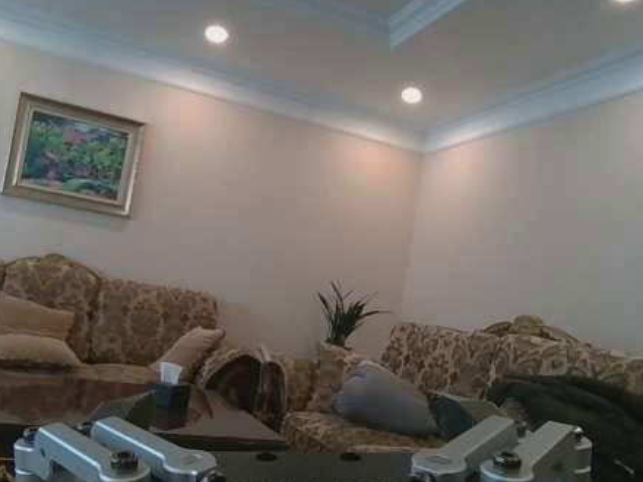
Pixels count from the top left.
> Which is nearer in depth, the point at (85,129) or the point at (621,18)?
point at (621,18)
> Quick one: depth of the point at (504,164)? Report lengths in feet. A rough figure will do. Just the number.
13
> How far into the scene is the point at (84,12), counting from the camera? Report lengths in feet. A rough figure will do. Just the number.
12
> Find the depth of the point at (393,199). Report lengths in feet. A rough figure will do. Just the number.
16
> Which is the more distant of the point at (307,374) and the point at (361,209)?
point at (361,209)
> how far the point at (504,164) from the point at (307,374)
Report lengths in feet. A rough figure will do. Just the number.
7
